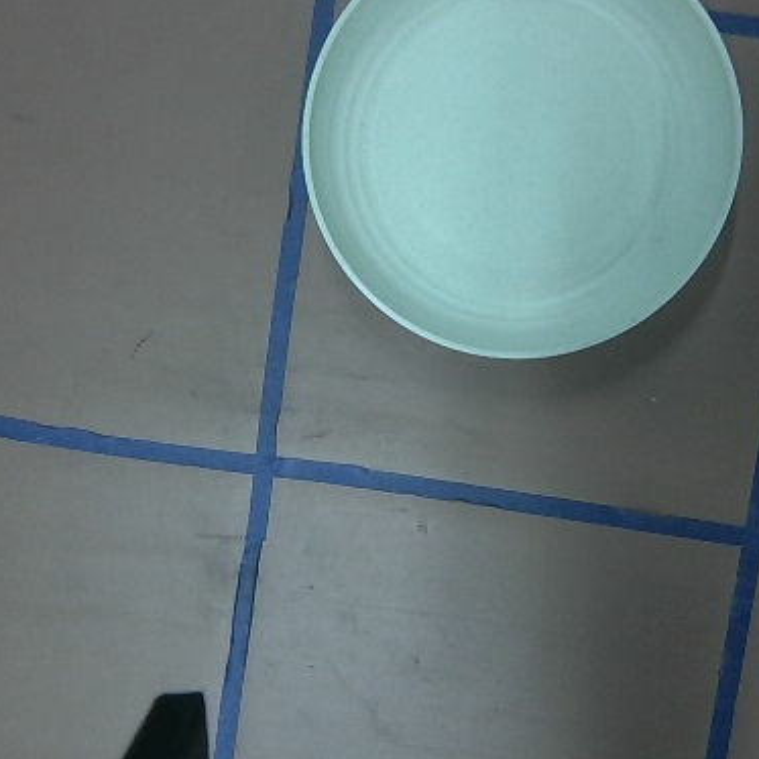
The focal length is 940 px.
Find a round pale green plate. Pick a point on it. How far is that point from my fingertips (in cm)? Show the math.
Where the fingertips would meet: at (489, 711), depth ~ 16.0 cm
Round pale green plate: at (521, 117), depth ~ 45.2 cm
Ahead = object depth - fingertip depth = 45.2 - 16.0 = 29.2 cm
Right of the fingertips ~ 3.7 cm
Down from the fingertips ~ -17.9 cm
Straight-line distance = sqrt(ahead**2 + right**2 + down**2) = sqrt(29.2**2 + 3.7**2 + (-17.9)**2) = 34.4 cm
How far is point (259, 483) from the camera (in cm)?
47.4
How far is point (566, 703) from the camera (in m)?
0.467
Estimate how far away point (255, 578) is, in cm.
47.7
